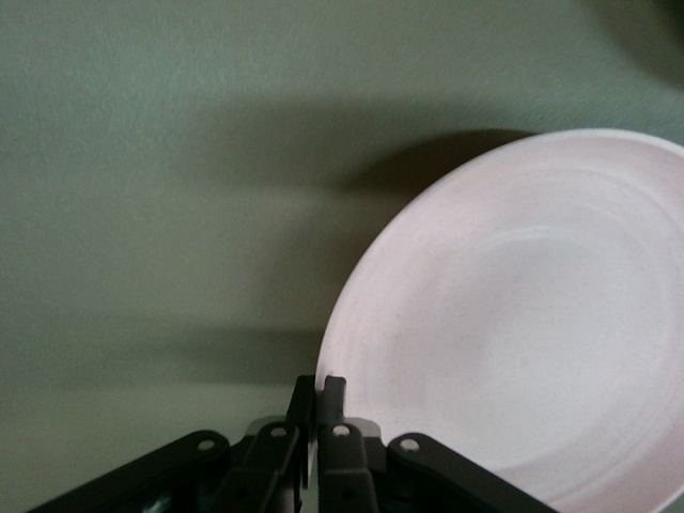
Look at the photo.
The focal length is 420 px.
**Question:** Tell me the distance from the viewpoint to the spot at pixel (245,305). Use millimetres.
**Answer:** It's about 175 millimetres away.

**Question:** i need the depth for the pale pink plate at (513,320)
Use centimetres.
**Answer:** It's about 17.9 centimetres away.

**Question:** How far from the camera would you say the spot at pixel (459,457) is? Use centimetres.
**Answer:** 10.7 centimetres.

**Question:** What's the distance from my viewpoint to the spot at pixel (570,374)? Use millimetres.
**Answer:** I'd estimate 191 millimetres.

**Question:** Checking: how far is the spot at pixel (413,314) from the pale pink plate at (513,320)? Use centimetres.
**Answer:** Around 4.6 centimetres.

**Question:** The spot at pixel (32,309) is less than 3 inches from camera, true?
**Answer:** No.

